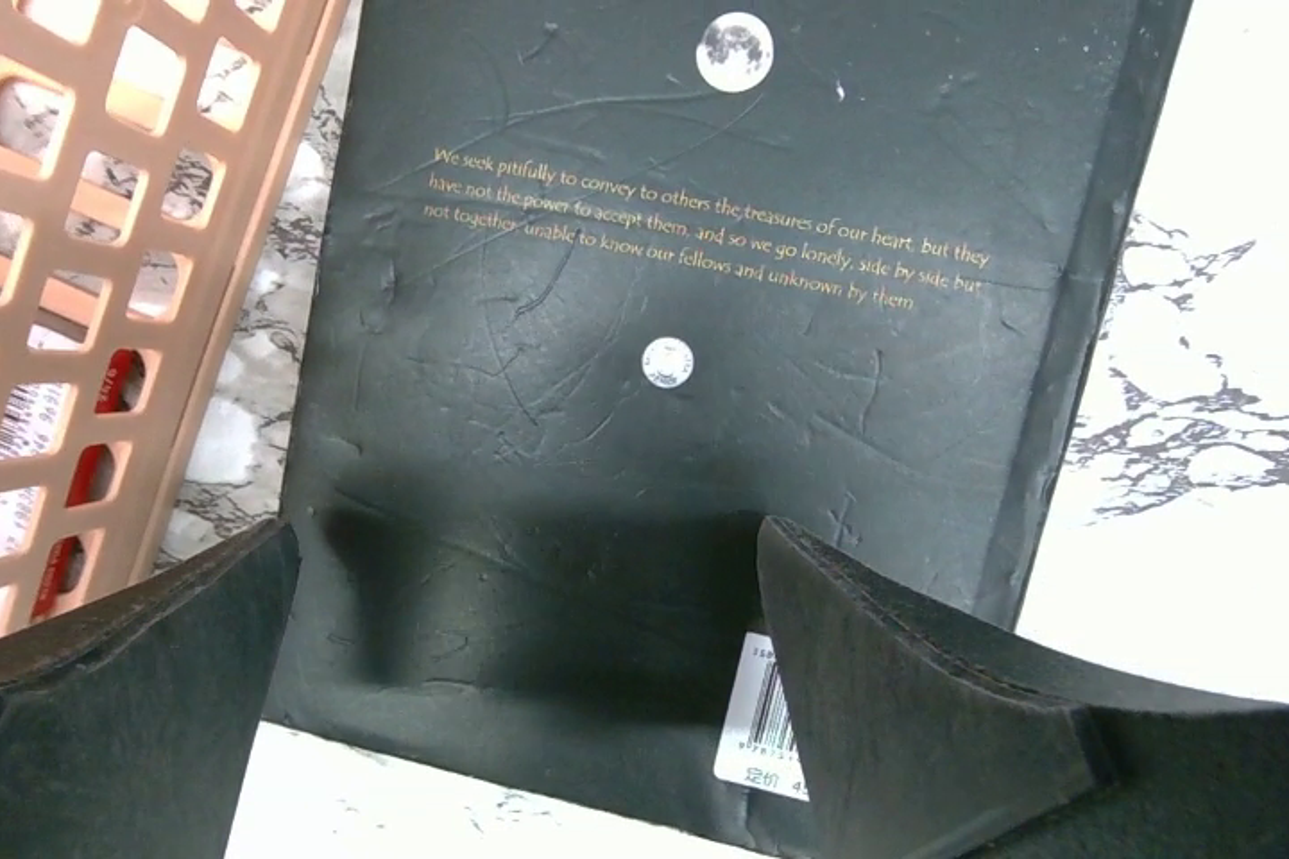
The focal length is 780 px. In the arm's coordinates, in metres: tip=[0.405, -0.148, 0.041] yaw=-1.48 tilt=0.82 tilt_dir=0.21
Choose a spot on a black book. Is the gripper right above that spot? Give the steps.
Black book: at (725, 231)
Spot straight below the gripper: (530, 530)
Offset right in the picture ≈ 0.037 m
Offset up in the picture ≈ 0.058 m
Picture right, in the arm's axes = (cos(yaw), sin(yaw)) = (cos(-1.48), sin(-1.48)) = (0.091, -0.996)
Picture up, in the arm's axes = (-sin(yaw), cos(yaw)) = (0.996, 0.091)
Move = offset right * picture right + offset up * picture up = 0.037 * (0.091, -0.996) + 0.058 * (0.996, 0.091) = (0.061, -0.032) m
Target = tip + move = (0.405, -0.148) + (0.061, -0.032) = (0.466, -0.180) m
Length of the move = sqrt(0.061^2 + (-0.032)^2) = 0.069 m
Lined up (within 0.02 m)? 0.069 >= 0.02, so no
